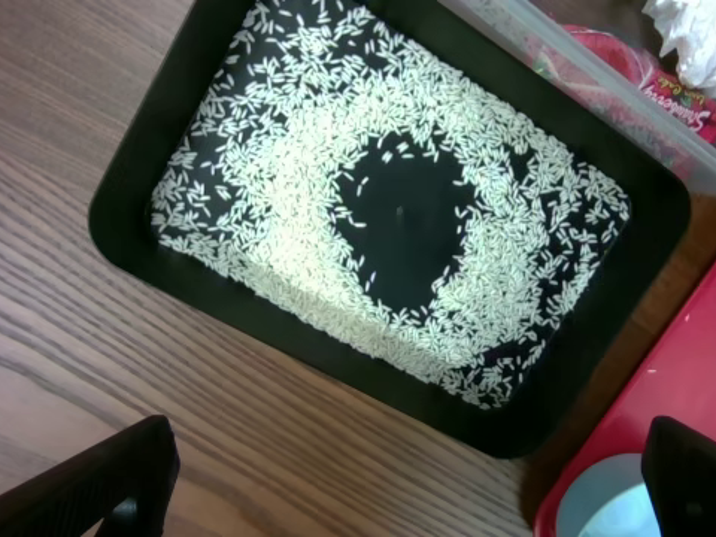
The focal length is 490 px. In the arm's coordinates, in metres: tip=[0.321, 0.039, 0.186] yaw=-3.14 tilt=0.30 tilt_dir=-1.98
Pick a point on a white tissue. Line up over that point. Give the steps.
White tissue: pixel (703, 27)
Where the gripper would land: (372, 267)
Error right in the image ≈ 0.169 m
Error up in the image ≈ 0.131 m
Image right, in the arm's axes = (cos(yaw), sin(yaw)) = (cos(-3.14), sin(-3.14)) = (-1.000, -0.002)
Image up, in the arm's axes = (-sin(yaw), cos(yaw)) = (0.002, -1.000)
Move = error right × image right + error up × image up = 0.169 × (-1.000, -0.002) + 0.131 × (0.002, -1.000) = (-0.169, -0.131) m
New position = tip + move = (0.321, 0.039) + (-0.169, -0.131) = (0.152, -0.092) m
Distance to move = √((-0.169)² + (-0.131)²) = 0.214 m
Lined up before the move (within 0.02 m)? 0.214 ≥ 0.02, so no
